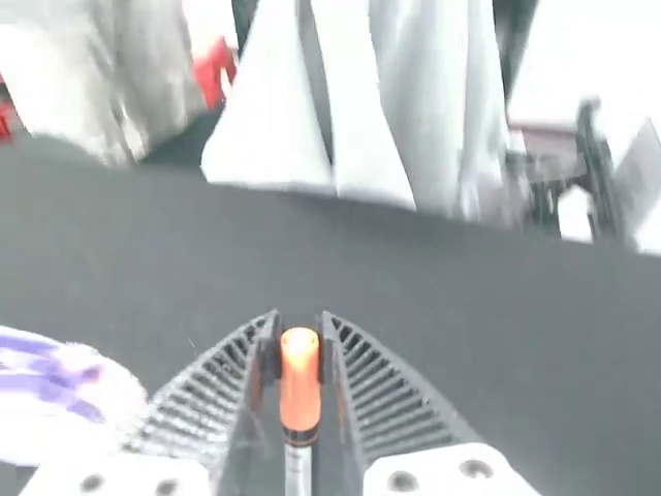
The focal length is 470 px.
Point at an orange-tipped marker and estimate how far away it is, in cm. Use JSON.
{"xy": [300, 341], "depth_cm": 12.5}
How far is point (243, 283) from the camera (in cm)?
42.1
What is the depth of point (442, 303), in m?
0.398
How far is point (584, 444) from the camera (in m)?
0.321
